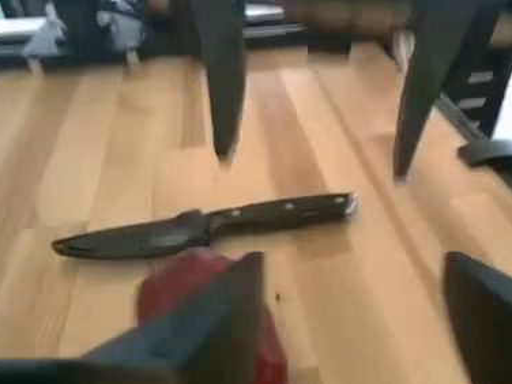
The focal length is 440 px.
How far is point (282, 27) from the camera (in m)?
0.573
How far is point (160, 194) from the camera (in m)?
0.338
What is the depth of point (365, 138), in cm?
40.7
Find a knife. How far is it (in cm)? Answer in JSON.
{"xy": [157, 238], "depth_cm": 28.2}
